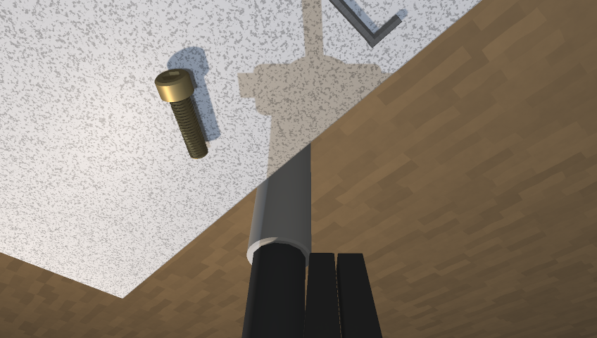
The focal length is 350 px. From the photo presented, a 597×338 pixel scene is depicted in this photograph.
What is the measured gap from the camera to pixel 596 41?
41.53 inches

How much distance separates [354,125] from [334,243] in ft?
2.286

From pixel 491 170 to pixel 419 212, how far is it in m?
0.339

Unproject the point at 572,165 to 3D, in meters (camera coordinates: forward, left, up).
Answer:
(1.371, -1.057, 0.015)

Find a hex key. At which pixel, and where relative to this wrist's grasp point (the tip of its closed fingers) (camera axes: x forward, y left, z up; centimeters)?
[362,27], offset (17.8, -4.1, 14.8)

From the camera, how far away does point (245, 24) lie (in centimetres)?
30.1

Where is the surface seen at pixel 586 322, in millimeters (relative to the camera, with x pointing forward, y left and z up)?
(2200, -1783, -950)

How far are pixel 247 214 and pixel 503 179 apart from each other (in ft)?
3.559

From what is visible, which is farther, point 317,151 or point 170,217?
point 317,151

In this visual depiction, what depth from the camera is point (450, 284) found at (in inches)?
76.91

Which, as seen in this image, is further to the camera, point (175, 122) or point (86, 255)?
point (86, 255)

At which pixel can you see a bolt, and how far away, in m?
(182, 108), 0.330 m

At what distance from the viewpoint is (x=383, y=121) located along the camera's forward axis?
125.9 centimetres

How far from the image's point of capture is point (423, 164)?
4.548ft

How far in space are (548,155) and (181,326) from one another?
7.514 feet

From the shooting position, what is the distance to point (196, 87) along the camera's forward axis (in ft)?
1.120

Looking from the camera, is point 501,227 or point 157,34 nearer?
point 157,34

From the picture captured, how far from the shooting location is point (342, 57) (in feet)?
1.043

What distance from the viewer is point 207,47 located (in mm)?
315
